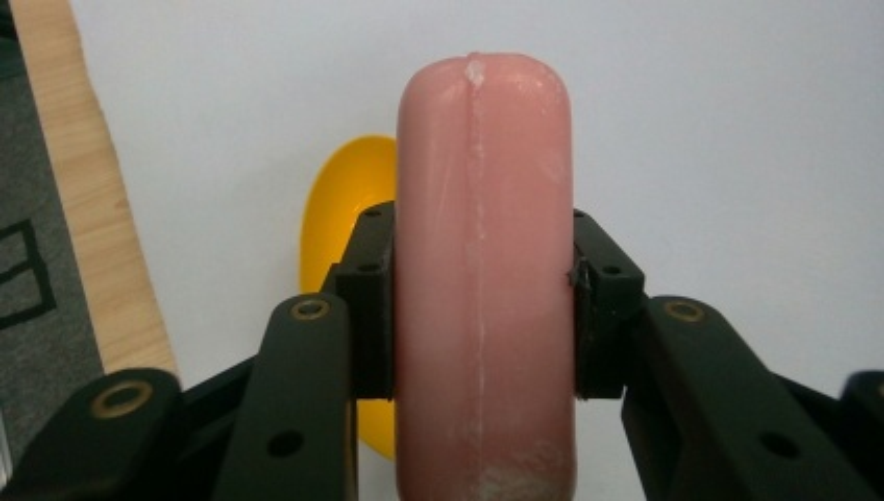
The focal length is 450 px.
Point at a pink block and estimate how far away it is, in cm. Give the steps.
Pixel: (482, 197)
Endpoints: (394, 278), (565, 277)
Size in pixels = sqrt((565 - 394)**2 + (278 - 277)**2) = 171 px
Actual size ~ 3.1 cm
Depth = focal length * actual size / size in pixels = 450 * 3.1 / 171 = 8.2 cm
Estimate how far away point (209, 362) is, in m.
0.214
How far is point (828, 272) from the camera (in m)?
0.241
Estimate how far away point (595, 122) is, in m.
0.257
